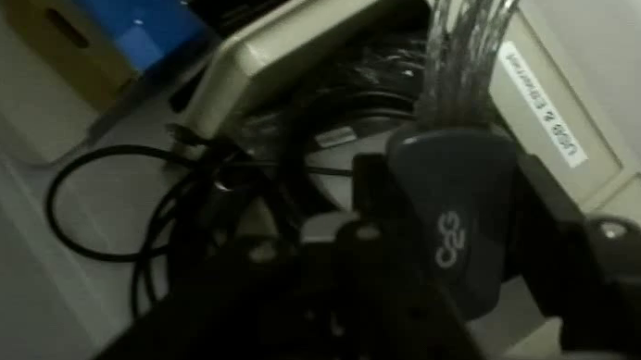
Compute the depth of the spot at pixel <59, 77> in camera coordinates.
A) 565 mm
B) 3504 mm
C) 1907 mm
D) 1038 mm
A
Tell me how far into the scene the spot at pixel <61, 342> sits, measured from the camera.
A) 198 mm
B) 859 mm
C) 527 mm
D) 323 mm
C
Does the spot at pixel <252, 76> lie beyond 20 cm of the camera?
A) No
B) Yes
B
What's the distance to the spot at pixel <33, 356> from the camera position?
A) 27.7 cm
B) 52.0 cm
B
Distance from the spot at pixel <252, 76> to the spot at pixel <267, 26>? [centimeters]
2.6 cm
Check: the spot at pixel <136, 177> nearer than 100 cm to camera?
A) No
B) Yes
B
